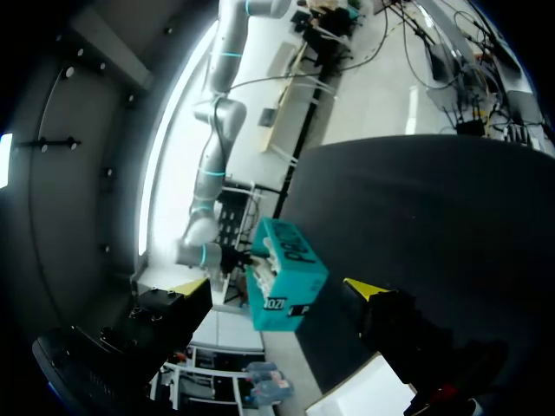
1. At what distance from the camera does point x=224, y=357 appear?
2.14 m
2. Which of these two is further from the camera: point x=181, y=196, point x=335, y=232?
point x=181, y=196
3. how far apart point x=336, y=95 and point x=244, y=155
1.87 m
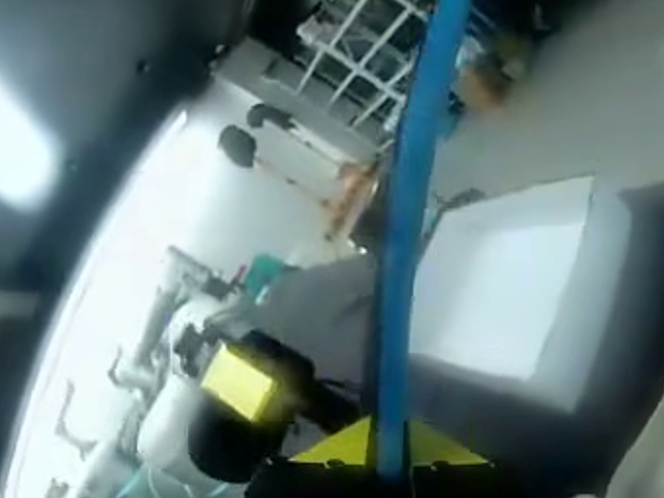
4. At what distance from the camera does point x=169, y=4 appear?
3.59 m
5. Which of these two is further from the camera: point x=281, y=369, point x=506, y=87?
point x=506, y=87
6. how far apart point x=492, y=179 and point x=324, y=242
2.69 m
